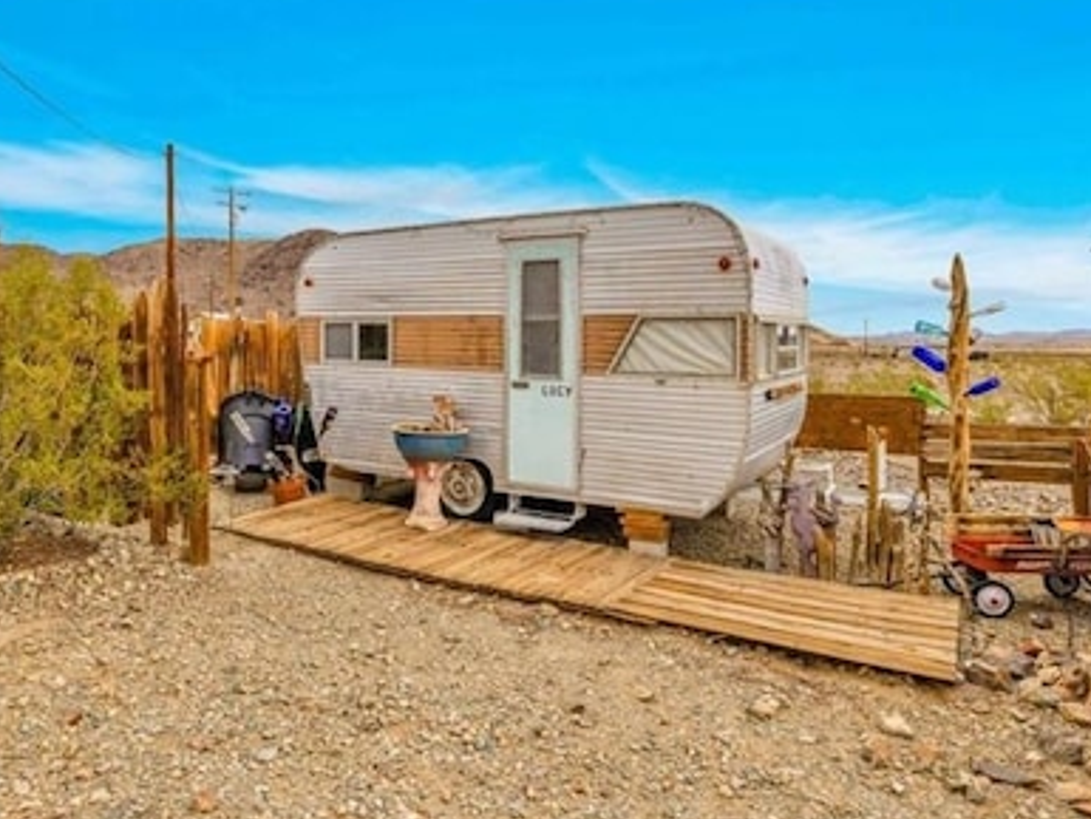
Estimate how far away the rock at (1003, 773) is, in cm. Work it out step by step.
Endpoints: (972, 767), (1041, 780)
True span: about 30.2 cm
Apparent span = sqrt((1041 - 972)^2 + (780 - 767)^2) = 70 px
Focal length: about 830 px
Depth = focal length * true span / apparent span = 830 * 30.2 / 70 = 358.1 cm
